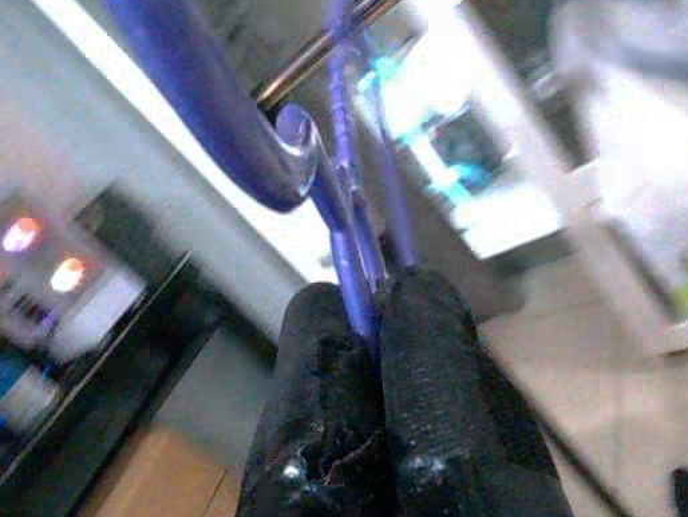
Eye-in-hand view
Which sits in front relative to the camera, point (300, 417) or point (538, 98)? Point (300, 417), it seems.
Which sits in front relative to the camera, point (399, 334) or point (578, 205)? Point (399, 334), it seems.
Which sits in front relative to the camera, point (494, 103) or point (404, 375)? Point (404, 375), it seems.
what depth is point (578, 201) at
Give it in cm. Point (578, 201) sits about 90.2 cm away.
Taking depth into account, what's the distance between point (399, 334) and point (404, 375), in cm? About 0.7 cm.
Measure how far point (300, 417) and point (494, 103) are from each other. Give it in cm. About 88.8 cm.
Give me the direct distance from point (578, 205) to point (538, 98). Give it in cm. Close to 19.2 cm.
